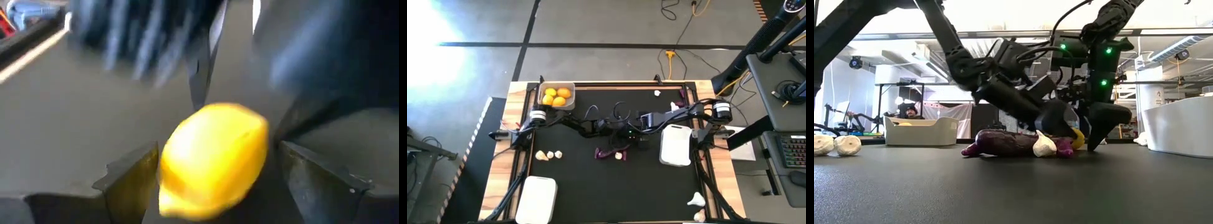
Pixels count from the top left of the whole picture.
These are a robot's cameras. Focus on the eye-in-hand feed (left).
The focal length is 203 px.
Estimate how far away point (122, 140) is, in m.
0.15
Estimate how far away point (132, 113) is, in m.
0.16
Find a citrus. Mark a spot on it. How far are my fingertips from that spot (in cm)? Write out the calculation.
Where the fingertips would meet: at (220, 149), depth ~ 11.0 cm
Citrus: at (212, 158), depth ~ 8.6 cm
Ahead = object depth - fingertip depth = 8.6 - 11.0 = -2.4 cm
Right of the fingertips ~ -0.5 cm
Down from the fingertips ~ 0.0 cm
Total distance = sqrt(ahead**2 + right**2 + down**2) = sqrt((-2.4)**2 + (-0.5)**2 + 0.0**2) = 2.5 cm
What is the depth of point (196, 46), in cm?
9.8
